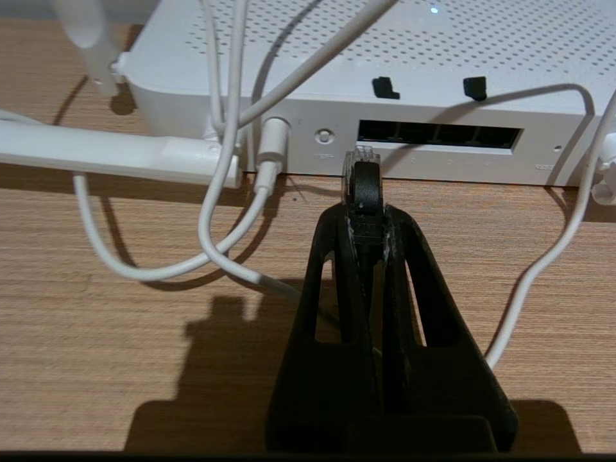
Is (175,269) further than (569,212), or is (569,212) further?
(569,212)

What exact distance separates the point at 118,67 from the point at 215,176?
0.086 meters

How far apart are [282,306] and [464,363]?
7.4cm

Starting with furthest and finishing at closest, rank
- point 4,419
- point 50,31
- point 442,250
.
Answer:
point 50,31 → point 442,250 → point 4,419

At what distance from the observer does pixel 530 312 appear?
136 millimetres

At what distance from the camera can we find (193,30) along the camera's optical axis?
172mm

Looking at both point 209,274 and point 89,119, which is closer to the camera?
point 209,274

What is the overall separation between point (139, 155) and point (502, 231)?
134 millimetres

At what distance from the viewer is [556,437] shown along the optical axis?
4.40 inches

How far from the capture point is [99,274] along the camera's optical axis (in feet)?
0.481

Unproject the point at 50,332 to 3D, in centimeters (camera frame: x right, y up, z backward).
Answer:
(-8.0, -3.2, -13.3)

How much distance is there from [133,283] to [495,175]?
14.5 centimetres

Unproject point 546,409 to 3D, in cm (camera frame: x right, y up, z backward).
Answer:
(7.0, -5.2, -11.7)

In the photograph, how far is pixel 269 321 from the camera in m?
0.135

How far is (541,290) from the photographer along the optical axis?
14.1 centimetres

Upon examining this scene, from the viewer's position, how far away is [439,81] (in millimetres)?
151

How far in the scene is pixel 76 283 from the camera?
0.144 meters

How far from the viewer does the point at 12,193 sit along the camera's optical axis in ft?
0.556

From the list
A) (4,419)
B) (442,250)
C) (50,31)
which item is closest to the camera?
(4,419)

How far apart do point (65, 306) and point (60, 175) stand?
64 millimetres

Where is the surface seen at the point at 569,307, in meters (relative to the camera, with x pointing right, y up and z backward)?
(0.090, -0.026, -0.137)

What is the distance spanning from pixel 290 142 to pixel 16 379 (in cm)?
11.6

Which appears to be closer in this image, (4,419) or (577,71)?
(4,419)
